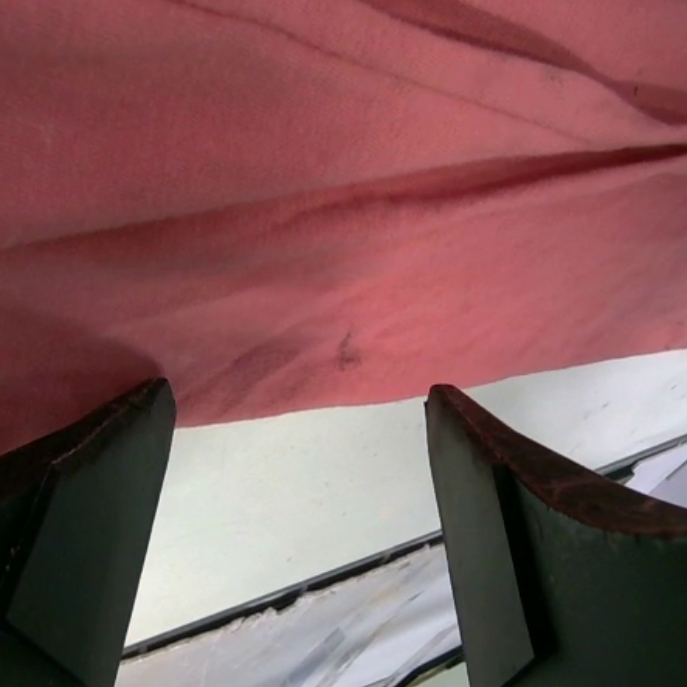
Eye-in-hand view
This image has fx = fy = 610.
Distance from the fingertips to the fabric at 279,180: 0.061 meters.
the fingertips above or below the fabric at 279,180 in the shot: Below.
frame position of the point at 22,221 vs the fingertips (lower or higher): Higher.
